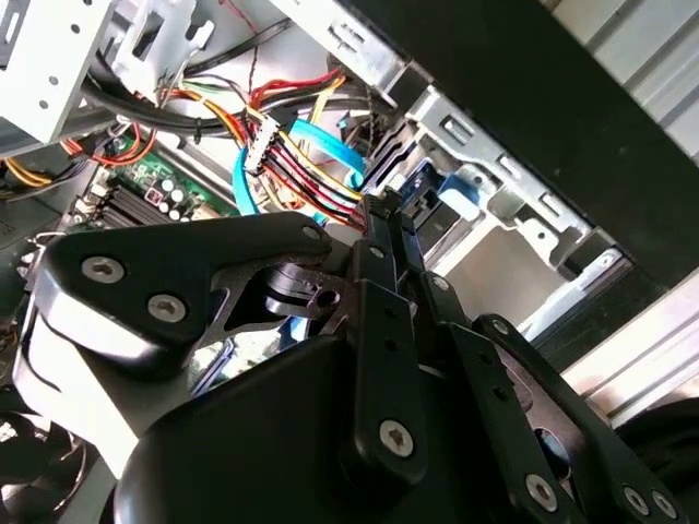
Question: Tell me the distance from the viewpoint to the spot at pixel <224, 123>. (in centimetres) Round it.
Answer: 24 centimetres.

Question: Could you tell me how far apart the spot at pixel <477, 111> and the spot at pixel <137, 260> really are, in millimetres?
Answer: 112 millimetres.

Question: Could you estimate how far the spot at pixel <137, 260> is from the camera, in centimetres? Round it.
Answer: 8 centimetres.

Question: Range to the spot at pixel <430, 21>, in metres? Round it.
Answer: 0.13 metres.

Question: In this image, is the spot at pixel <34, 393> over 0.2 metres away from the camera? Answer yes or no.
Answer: No.

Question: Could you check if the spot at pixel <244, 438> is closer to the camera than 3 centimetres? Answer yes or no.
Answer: No.

